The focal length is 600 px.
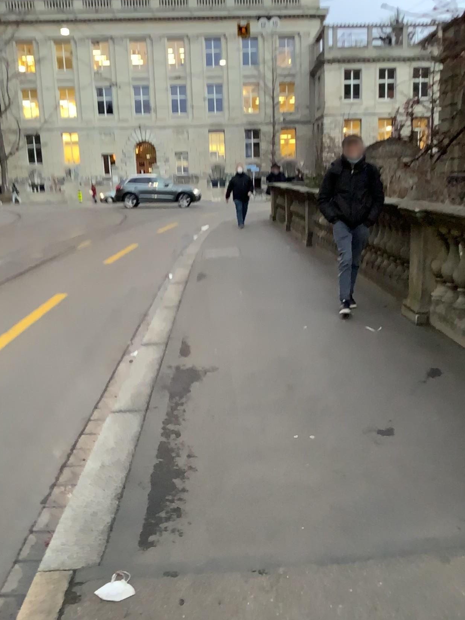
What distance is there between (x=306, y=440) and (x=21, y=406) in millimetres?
2186

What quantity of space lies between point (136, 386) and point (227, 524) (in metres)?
1.90

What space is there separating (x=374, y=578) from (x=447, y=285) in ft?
10.5

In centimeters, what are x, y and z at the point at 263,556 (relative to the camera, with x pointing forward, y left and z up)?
(234, -12, -97)

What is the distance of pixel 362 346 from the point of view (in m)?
4.66

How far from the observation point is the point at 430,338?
4821 millimetres

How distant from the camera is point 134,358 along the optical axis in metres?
4.95

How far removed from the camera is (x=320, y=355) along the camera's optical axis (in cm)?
455

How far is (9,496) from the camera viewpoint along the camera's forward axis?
309 cm

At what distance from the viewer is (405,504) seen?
2597 mm

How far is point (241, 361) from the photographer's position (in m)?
4.54

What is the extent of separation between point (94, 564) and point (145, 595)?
0.99ft

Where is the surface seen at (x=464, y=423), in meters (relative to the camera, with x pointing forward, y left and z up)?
(3.35, -1.31, -0.64)

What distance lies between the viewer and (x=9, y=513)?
2930 millimetres

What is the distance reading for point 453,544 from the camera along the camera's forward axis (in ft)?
7.57

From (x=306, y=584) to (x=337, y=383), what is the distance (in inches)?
77.5

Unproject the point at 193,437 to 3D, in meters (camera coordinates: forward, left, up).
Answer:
(3.40, 0.22, -0.73)

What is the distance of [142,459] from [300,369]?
1.53m
